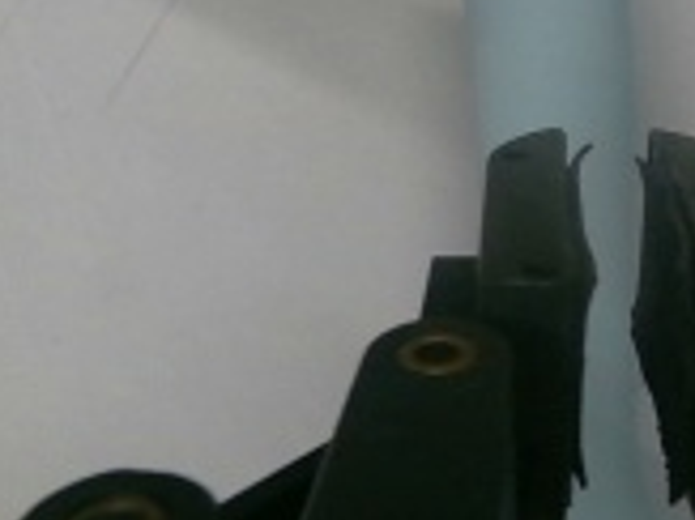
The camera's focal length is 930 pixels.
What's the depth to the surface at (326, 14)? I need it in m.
The surface at (326, 14) sits about 0.189 m away.
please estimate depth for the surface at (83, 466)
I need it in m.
0.186 m.
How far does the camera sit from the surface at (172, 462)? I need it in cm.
Approximately 18.1 cm.
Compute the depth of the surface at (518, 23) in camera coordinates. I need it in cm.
14.9 cm or so.
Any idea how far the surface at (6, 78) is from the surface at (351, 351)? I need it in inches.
About 3.7 in.
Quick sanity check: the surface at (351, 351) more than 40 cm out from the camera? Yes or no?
no
